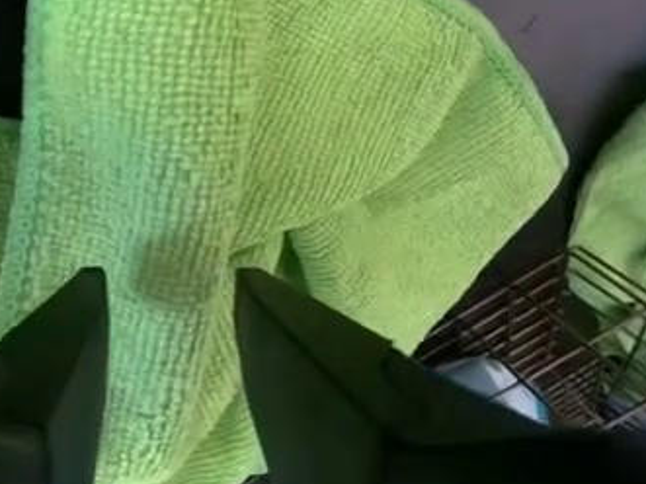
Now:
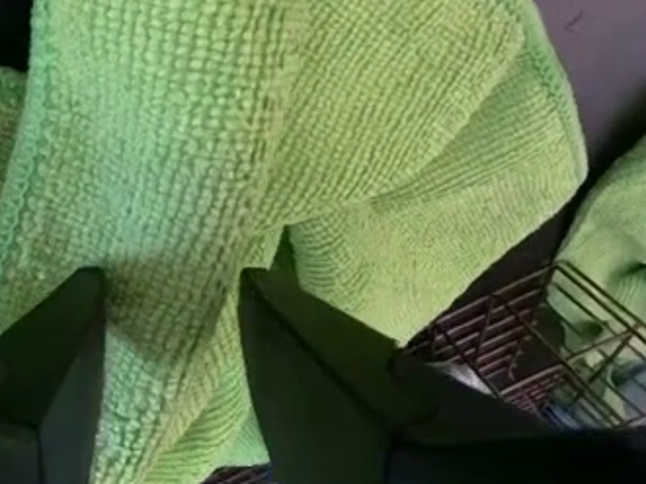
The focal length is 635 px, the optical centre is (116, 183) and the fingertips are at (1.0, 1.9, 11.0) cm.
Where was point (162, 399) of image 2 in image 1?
[182, 391]
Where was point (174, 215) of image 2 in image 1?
[176, 227]
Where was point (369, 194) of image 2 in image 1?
[355, 197]
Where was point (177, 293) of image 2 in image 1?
[186, 298]
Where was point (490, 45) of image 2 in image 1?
[447, 55]
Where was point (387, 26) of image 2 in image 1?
[352, 48]
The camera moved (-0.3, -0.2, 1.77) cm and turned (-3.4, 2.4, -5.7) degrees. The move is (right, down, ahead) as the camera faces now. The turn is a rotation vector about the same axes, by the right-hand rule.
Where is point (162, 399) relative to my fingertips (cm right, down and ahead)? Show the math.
In image 1: (182, 391)
Lens distortion: small
Without the rotation = (182, 391) rotated by (3.4, -2.4, 5.7) degrees = (136, 354)
Parallax in y = 354 - 399 = -45 px
Pixels from centre = 354 - 183 = 171 px
Depth = (focal length * move down - pixels from centre * move ahead) / parallax = (635 * (-0.2) - 171 * 1.77) / (-45) = (-127 - 302.67) / (-45) = -429.67 / (-45) = 9.5 cm
Right of the camera = (x - centre x) * depth / focal length = (162 - 116) * 9.5 / 635 = 0.7 cm
Down from the camera = (y - centre y) * depth / focal length = (399 - 183) * 9.5 / 635 = 3.2 cm
Offset = (right, down, depth) - fingertips = (0.7, 3.2, 9.5) - (1.0, 1.9, 11.0) = (-0.3, 1.3, -1.5) cm
Would closing now pinch that exact spot? yes
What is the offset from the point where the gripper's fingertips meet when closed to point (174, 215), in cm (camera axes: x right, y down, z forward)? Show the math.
In image 1: (176, 227)
Lens distortion: small
Without the rotation = (176, 227) rotated by (3.4, -2.4, 5.7) degrees = (146, 194)
Parallax in x = 146 - 174 = -28 px
Pixels from centre = 146 - 116 = 30 px
Depth = (focal length * move right - pixels from centre * move ahead) / parallax = (635 * (-0.3) - 30 * 1.77) / (-28) = (-190.5 - 53.1) / (-28) = -243.6 / (-28) = 8.7 cm
Right of the camera = (x - centre x) * depth / focal length = (174 - 116) * 8.7 / 635 = 0.8 cm
Down from the camera = (y - centre y) * depth / focal length = (215 - 183) * 8.7 / 635 = 0.4 cm
Offset = (right, down, depth) - fingertips = (0.8, 0.4, 8.7) - (1.0, 1.9, 11.0) = (-0.2, -1.5, -2.3) cm
Would closing now pinch that exact spot? no
